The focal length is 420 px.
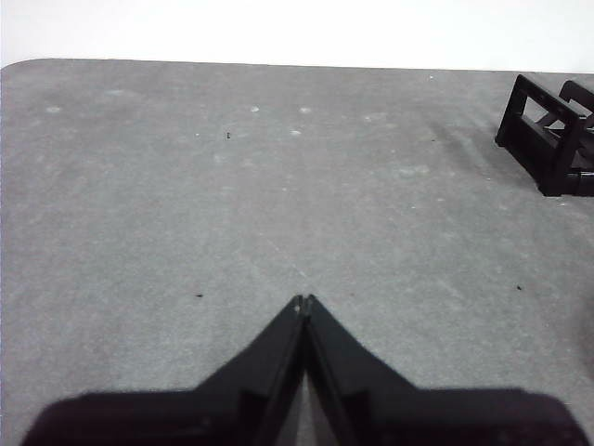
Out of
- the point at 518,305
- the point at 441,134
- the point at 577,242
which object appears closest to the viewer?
the point at 518,305

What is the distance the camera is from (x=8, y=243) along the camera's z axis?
30.8 centimetres

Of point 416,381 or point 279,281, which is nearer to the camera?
point 416,381

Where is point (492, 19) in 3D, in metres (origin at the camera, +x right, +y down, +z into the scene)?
(0.307, -0.331, 0.689)

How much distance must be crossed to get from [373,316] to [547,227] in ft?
0.631

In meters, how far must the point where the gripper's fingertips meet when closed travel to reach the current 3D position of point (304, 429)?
0.114

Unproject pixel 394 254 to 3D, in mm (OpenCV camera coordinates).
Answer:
(69, 23, 321)

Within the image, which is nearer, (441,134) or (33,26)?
(441,134)

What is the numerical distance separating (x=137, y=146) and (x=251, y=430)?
426 mm

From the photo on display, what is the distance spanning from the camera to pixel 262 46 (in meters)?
0.687

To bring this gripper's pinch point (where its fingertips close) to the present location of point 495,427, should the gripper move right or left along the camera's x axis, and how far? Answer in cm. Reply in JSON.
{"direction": "right", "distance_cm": 2.2}

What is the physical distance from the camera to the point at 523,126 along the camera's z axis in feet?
1.465

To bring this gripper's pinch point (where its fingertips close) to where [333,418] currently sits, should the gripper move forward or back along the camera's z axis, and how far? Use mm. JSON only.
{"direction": "back", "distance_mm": 42}

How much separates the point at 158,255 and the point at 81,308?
62mm

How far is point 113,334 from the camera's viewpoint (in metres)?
0.249

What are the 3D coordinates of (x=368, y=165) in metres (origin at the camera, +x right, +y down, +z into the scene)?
(0.067, -0.059, 0.433)

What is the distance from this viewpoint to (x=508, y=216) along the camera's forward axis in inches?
14.55

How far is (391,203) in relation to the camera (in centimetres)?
37.9

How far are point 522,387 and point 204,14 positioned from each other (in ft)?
2.129

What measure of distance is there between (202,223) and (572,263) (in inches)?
11.33

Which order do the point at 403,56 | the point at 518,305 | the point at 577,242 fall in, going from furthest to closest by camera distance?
1. the point at 403,56
2. the point at 577,242
3. the point at 518,305

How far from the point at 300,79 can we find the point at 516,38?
0.378 m

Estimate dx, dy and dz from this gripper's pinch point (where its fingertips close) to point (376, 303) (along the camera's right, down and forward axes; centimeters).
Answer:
(4.7, 2.3, 15.6)

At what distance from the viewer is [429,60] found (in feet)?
2.367

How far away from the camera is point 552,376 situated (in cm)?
24.0

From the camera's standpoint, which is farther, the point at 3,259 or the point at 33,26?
the point at 33,26

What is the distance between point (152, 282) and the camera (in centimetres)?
28.5
